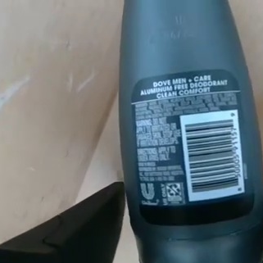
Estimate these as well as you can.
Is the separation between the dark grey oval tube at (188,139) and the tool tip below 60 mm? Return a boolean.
true
